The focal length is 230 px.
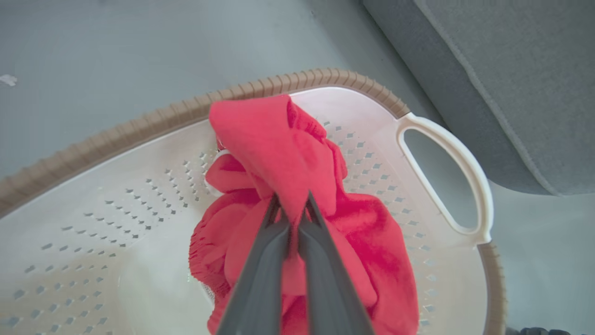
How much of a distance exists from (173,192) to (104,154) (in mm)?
85

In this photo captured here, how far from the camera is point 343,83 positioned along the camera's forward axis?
0.16m

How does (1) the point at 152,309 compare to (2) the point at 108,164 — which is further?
(1) the point at 152,309

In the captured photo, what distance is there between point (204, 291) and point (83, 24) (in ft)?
1.07

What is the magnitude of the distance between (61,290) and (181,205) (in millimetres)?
104

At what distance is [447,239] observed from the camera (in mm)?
170

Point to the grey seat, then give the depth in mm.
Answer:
(511, 83), 259 mm

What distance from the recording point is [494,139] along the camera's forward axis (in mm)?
298

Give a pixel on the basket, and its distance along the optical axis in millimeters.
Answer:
[116, 139], 105 millimeters

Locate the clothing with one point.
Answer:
(283, 153)

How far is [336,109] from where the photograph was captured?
0.18m

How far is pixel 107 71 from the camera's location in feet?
0.80

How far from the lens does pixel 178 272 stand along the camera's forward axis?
0.21 meters

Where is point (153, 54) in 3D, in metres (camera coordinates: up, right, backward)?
(0.131, -0.176, -0.272)

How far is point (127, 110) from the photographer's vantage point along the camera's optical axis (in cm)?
24.0

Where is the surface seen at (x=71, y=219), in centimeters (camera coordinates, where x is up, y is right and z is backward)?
(-3.6, -13.9, -13.2)

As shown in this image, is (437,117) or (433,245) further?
(437,117)

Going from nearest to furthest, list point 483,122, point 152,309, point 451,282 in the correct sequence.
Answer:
point 451,282 < point 152,309 < point 483,122

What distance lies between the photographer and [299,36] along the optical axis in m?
0.39

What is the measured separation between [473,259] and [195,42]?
379 millimetres
